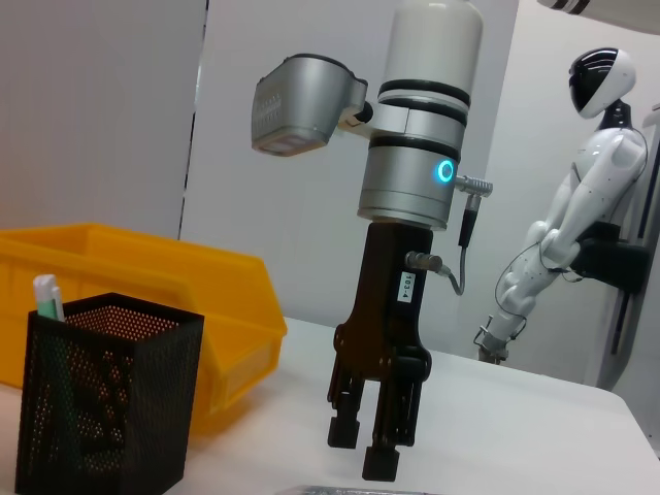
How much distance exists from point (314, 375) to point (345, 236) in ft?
0.830

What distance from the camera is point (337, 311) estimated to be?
0.854 m

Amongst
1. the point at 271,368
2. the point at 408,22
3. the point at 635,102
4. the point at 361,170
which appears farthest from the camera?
the point at 635,102

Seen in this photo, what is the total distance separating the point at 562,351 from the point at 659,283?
713 millimetres

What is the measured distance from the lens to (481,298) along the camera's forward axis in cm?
247.2

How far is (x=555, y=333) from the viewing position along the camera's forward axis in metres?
2.443

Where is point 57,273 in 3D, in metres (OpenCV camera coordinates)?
(-0.197, 0.018, 0.469)

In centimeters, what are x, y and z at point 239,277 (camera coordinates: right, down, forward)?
(-7.5, 2.5, 56.5)

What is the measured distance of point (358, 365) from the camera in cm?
42.4

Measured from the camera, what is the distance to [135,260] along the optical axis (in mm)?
593

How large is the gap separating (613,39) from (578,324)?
3.441 ft

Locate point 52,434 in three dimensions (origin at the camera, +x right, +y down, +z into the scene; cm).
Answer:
(-15.1, 10.3, 35.4)

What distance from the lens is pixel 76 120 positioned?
2.840 feet

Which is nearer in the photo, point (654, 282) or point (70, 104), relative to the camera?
point (70, 104)

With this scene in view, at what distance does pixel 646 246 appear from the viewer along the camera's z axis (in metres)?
1.827

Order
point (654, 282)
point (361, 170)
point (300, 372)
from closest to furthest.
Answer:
point (300, 372) < point (361, 170) < point (654, 282)

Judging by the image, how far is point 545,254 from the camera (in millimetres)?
1797

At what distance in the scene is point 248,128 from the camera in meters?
0.844

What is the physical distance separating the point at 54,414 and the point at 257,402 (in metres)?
0.222

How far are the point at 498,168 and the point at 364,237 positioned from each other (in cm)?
169.3

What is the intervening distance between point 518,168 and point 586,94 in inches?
20.48

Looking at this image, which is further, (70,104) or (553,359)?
(553,359)
